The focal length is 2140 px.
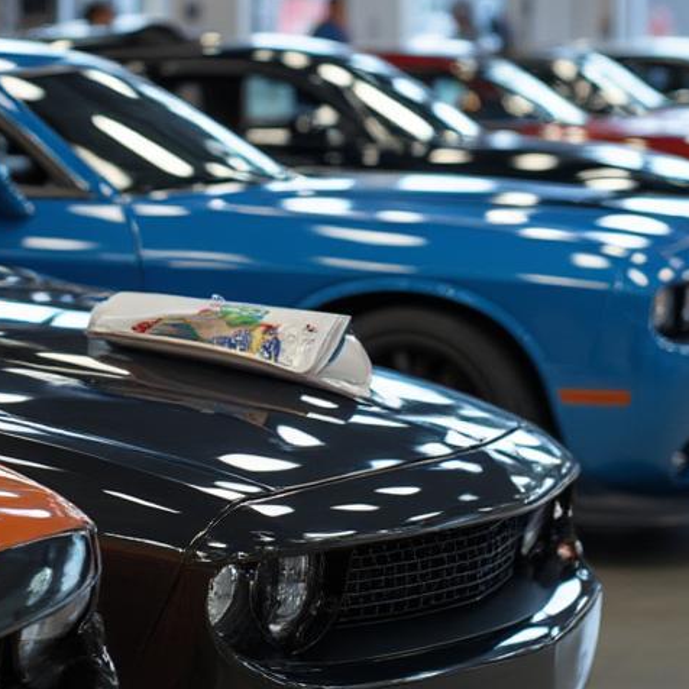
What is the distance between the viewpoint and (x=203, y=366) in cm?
349

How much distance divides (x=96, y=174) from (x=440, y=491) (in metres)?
2.92

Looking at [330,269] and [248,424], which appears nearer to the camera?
[248,424]

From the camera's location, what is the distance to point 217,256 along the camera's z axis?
5686 mm

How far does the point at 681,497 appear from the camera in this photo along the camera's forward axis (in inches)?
225

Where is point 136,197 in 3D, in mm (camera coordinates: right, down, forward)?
(-567, -401, 5822)

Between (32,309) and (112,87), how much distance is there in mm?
2629

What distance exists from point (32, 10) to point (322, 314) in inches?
664

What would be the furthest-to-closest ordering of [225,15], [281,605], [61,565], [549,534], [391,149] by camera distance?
1. [225,15]
2. [391,149]
3. [549,534]
4. [281,605]
5. [61,565]

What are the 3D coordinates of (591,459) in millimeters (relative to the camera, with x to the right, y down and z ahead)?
(638, 296, 5631)

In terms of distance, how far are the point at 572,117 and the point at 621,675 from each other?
6571 millimetres

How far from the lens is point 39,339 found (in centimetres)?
351

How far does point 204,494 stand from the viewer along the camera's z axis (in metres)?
2.91

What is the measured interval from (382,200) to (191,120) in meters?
0.72

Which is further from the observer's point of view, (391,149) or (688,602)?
(391,149)

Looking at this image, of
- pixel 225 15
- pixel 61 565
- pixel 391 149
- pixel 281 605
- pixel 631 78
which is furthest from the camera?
pixel 225 15

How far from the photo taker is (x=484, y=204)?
20.0ft

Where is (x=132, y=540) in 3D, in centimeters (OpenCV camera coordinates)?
(-28, 26, 283)

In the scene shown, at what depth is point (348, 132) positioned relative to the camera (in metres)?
8.18

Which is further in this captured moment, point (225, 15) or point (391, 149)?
point (225, 15)

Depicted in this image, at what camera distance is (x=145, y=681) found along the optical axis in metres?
2.81

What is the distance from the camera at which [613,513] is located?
5.63 metres

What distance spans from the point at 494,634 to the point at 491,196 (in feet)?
10.6
